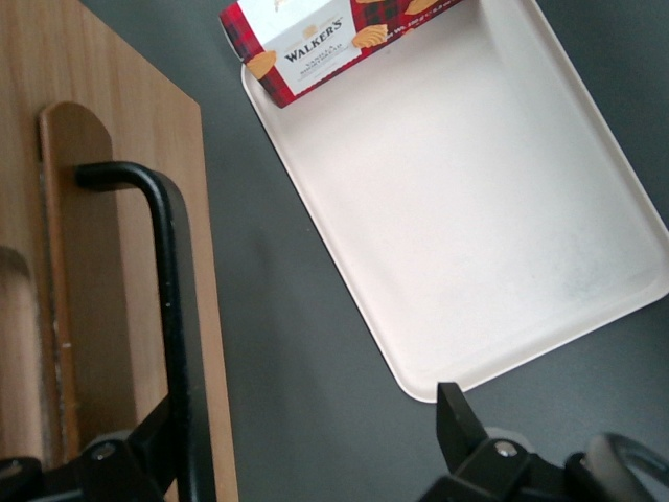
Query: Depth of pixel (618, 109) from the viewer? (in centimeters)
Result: ~35.7 cm
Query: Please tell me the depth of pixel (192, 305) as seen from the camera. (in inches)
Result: ~5.1 in
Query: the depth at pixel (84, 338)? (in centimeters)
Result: ~12.9 cm
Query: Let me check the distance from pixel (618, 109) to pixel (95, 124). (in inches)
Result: ~16.0 in
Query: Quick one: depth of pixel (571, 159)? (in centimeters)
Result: ~36.2 cm
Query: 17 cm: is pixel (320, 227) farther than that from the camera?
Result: Yes
